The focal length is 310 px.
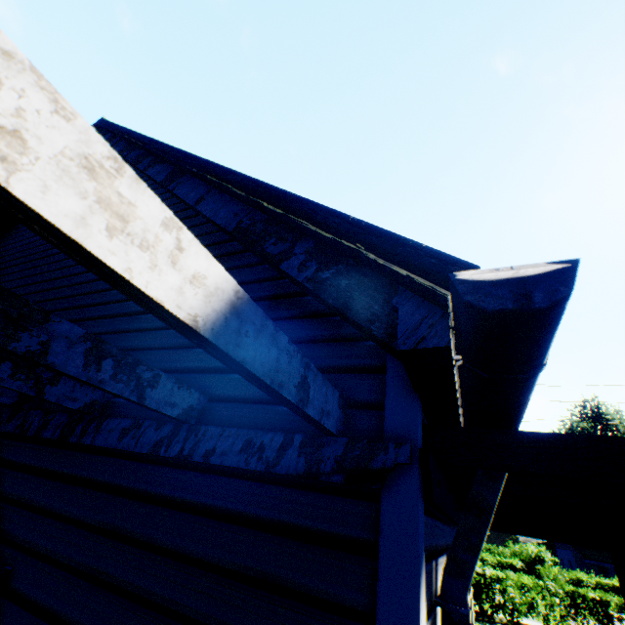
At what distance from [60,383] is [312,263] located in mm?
1612

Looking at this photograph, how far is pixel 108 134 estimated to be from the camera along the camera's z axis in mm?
4820

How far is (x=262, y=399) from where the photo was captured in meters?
1.57

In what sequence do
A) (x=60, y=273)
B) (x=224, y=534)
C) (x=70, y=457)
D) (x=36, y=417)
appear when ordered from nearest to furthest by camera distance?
(x=224, y=534), (x=70, y=457), (x=36, y=417), (x=60, y=273)

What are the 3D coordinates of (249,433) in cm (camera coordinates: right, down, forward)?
(-29, 55, 144)

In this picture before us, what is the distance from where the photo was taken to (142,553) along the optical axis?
1381 millimetres

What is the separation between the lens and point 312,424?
1.15 metres

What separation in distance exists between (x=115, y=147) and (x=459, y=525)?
5275 millimetres

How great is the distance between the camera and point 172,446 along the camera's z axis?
1563 mm

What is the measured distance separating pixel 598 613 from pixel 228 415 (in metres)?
19.4

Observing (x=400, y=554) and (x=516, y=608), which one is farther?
(x=516, y=608)

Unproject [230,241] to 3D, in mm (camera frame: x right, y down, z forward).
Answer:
(-654, -568, 2506)

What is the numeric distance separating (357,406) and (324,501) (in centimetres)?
39

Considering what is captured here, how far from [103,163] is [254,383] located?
581mm

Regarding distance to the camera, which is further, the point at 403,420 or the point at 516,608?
the point at 516,608

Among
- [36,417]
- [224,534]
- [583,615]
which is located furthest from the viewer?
[583,615]

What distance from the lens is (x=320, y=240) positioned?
1384mm

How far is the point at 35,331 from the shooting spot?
3.39 ft

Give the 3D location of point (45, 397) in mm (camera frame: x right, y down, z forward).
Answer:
(-1456, 466, 1704)

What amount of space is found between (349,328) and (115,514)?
4.85 ft

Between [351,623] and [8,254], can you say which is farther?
[8,254]

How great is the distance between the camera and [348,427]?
1.33 metres

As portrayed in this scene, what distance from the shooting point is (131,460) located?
1688 millimetres
